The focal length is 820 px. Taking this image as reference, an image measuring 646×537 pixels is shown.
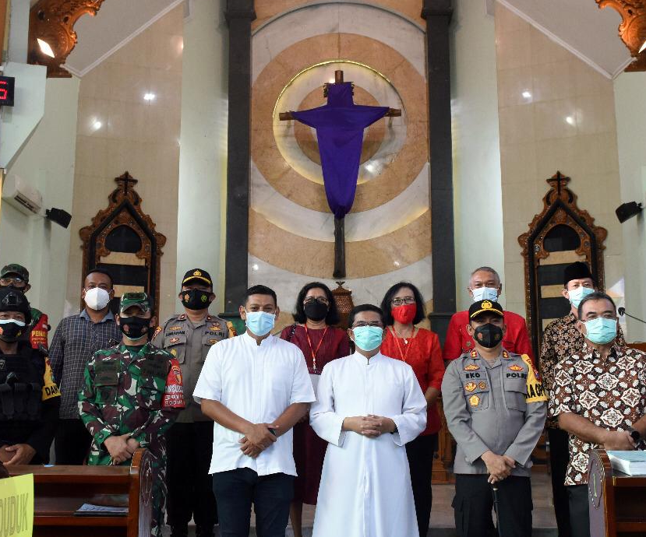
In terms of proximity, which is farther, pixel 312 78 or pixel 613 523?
pixel 312 78

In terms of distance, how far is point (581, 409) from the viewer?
345cm

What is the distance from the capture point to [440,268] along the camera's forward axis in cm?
871

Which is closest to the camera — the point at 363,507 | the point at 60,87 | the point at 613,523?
the point at 613,523

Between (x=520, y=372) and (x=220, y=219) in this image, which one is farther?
(x=220, y=219)

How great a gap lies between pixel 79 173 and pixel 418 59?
155 inches

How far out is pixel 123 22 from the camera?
8.28 meters

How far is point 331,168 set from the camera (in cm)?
873

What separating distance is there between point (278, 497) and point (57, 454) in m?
1.30

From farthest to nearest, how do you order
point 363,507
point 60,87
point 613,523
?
point 60,87 → point 363,507 → point 613,523

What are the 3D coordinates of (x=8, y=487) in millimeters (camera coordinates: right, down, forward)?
(-669, 466, 1730)

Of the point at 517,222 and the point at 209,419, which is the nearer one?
the point at 209,419

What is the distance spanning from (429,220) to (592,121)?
194 cm

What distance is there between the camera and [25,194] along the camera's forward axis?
6913 mm

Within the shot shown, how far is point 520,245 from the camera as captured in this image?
852 centimetres

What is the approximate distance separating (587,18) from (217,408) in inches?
235

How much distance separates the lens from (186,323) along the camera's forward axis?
4.13 m

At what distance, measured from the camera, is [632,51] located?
6.82m

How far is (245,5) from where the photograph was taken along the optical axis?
924 cm

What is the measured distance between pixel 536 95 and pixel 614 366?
5.77 m

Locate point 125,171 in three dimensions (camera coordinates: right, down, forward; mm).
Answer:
(-2065, -1011, 8552)

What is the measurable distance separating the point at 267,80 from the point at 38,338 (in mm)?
5829

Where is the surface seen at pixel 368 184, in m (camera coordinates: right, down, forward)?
(0.50, -0.94, 9.22)
